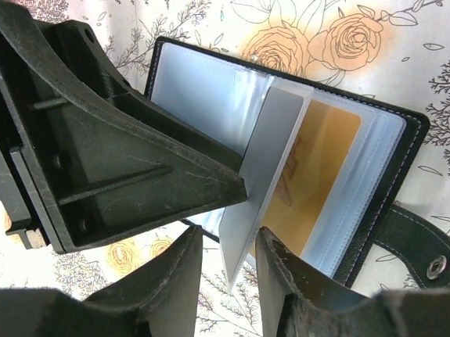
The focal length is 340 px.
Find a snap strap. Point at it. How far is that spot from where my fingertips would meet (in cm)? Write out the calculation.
Where the fingertips would meet: pixel (228, 233), depth ≈ 14.9 cm
Snap strap: pixel (414, 250), depth ≈ 15.4 cm
Forward = object depth - fingertip depth = 15.4 - 14.9 = 0.5 cm
Right of the fingertips ≈ 8.5 cm
Down from the fingertips ≈ 0.9 cm
Total distance = √(forward² + right² + down²) = √(0.5² + 8.5² + 0.9²) = 8.6 cm
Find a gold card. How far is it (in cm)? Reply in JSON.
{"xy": [313, 168], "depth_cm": 17.4}
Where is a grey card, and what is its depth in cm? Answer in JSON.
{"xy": [270, 157], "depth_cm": 15.9}
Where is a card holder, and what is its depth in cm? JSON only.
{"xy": [408, 129], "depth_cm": 15.0}
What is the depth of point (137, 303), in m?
0.06
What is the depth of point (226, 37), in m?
0.19
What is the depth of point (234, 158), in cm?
18.6
